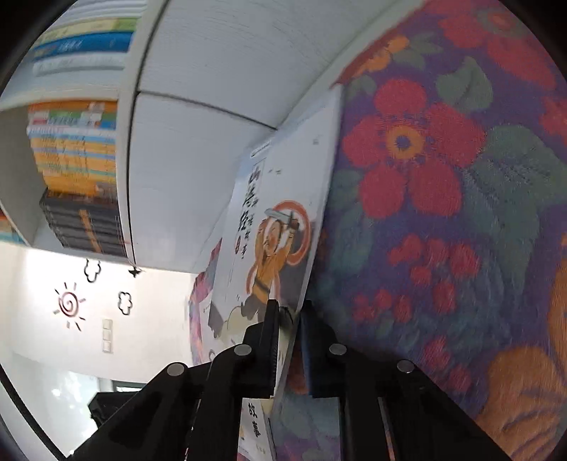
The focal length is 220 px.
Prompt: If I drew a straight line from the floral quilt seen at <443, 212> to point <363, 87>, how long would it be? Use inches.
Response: 3.8 in

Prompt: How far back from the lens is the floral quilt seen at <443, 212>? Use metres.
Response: 0.065 m

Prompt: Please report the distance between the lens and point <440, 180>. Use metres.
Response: 0.066 m

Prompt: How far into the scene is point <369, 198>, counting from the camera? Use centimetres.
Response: 9.7 cm

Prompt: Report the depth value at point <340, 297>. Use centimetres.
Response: 10.5 cm

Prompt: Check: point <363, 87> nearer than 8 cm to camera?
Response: no

